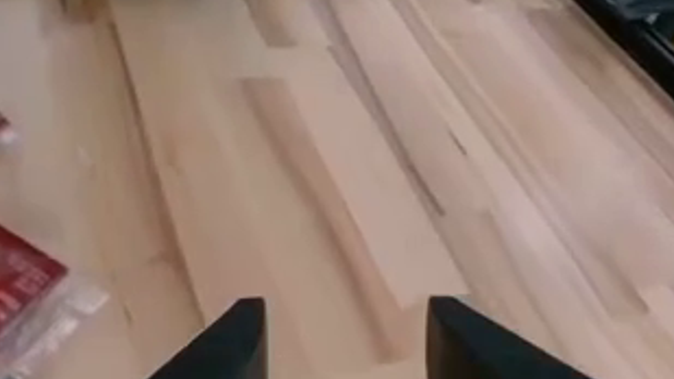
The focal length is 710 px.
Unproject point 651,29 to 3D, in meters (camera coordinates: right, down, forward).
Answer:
(0.240, -0.123, 0.561)

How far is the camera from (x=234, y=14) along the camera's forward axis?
0.476 meters

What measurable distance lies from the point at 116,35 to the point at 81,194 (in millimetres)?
136

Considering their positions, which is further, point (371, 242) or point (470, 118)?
point (470, 118)

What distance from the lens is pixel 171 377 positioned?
0.075 metres

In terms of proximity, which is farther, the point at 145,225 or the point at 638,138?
the point at 638,138

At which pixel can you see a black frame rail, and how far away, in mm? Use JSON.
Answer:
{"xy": [642, 44], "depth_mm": 555}

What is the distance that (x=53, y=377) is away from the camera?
268 millimetres

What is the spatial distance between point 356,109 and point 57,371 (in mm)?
237

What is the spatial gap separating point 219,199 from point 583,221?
209 mm

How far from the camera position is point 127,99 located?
0.391 metres

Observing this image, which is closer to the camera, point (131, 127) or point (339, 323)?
point (339, 323)

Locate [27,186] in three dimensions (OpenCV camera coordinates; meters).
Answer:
(-0.150, -0.002, 0.331)

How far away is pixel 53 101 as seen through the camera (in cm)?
37.6

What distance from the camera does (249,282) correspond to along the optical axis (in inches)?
12.81

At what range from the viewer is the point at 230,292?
0.318 meters

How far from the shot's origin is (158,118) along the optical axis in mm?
387

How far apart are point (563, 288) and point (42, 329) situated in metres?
0.254
